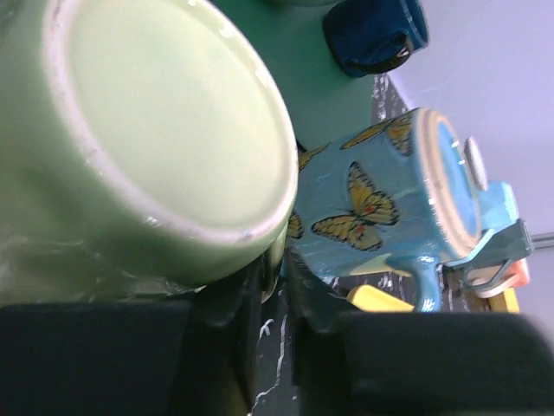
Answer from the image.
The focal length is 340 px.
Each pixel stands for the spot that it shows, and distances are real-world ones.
Between the spot at (61, 204) and the spot at (25, 201), the distance is 0.8 cm.
The real-world distance between the spot at (438, 162) and the spot at (280, 371) is approximately 15.0 cm.
The distance separating the spot at (265, 362) and the spot at (273, 146) is roughly 14.6 cm.
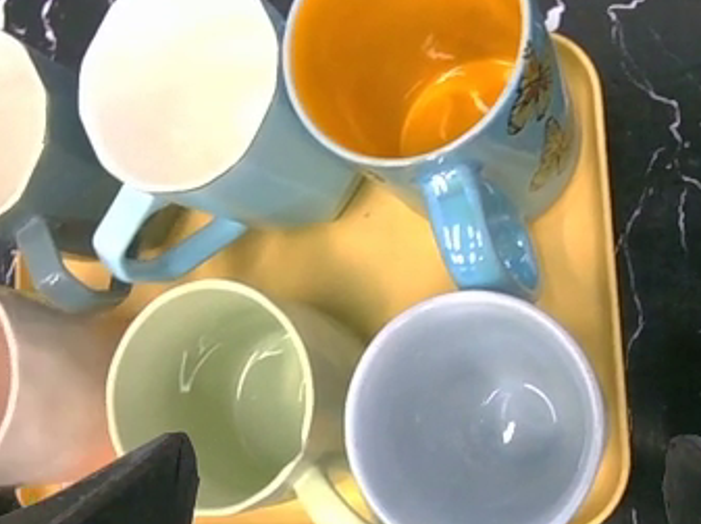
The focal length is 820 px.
Between the spot at (641, 229) and the spot at (362, 346), the distance is 13.1 cm.
The real-world distance between the spot at (138, 352) and the spot at (163, 146) is approximately 8.0 cm.
The distance separating the spot at (477, 117) and the spot at (454, 63) is roughly 2.6 cm.
